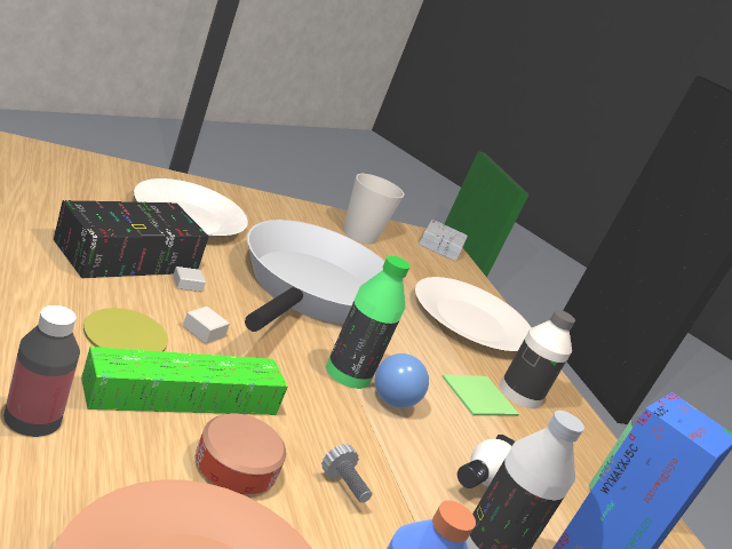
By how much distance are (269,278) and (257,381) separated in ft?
0.868

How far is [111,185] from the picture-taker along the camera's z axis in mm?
1238

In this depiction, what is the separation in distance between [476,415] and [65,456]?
0.533 metres

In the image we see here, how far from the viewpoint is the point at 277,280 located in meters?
1.088

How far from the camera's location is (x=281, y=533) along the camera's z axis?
28.28 inches

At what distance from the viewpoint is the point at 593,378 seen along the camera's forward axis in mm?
2810

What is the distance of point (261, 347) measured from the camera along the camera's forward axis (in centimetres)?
100.1

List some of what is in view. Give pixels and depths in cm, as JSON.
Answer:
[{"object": "can", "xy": [240, 453], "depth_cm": 76.0}, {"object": "ball", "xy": [402, 380], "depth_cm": 95.8}, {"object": "block", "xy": [206, 324], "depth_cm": 95.6}, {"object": "tile", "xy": [479, 396], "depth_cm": 109.2}]

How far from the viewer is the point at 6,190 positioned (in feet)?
3.609

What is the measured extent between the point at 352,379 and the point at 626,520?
34.9cm

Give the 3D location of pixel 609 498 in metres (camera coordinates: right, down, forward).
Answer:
(0.240, 0.221, 0.811)

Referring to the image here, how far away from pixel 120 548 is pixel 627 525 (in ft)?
1.578

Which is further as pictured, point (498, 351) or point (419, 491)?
point (498, 351)

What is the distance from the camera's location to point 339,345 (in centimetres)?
99.1

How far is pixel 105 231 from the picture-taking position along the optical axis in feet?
3.214

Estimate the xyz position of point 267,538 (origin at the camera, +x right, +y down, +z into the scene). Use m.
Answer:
(-0.088, 0.234, 0.712)

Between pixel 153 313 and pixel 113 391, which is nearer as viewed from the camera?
pixel 113 391

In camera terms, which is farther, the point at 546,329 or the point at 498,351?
the point at 498,351
